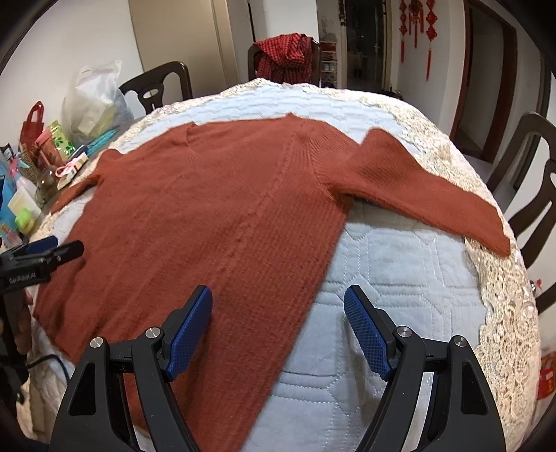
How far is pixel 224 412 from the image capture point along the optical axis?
82mm

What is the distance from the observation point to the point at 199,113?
0.405m

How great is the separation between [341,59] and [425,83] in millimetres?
1235

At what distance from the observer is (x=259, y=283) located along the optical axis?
13.3 cm

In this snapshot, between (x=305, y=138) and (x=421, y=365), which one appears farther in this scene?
(x=305, y=138)

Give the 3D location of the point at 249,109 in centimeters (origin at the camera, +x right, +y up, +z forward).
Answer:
(-5.3, 24.6, 36.8)

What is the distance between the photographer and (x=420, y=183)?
17.5 centimetres

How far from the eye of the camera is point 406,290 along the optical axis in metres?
0.123

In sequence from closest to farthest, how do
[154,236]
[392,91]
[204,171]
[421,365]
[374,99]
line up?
[421,365], [154,236], [204,171], [374,99], [392,91]

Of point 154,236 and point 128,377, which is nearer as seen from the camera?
point 128,377

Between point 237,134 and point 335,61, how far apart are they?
3087 millimetres

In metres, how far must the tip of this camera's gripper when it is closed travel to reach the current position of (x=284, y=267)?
0.018

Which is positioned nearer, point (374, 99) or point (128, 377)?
point (128, 377)

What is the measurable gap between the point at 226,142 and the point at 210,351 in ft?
0.829

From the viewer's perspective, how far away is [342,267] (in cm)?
14.0

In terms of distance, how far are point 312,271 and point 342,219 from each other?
51mm

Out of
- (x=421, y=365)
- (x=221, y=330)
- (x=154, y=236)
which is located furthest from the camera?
(x=154, y=236)

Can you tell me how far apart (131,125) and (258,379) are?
82.5 centimetres

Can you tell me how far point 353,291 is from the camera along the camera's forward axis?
0.105 metres

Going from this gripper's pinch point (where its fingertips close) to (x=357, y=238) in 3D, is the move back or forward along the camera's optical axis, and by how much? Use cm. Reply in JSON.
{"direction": "forward", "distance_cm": 2.5}

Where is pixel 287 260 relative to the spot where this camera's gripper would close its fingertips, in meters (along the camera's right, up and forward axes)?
(0.006, 0.018, 0.012)

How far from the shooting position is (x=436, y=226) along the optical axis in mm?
149

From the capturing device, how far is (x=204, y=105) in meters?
0.442

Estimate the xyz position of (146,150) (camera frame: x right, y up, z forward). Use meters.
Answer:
(-0.219, 0.142, 0.294)

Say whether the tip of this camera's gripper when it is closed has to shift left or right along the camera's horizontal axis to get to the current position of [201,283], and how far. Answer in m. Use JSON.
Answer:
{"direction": "left", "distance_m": 0.051}

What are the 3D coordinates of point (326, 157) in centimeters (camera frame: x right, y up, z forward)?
(5.3, 8.0, 21.1)

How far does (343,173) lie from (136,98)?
1035mm
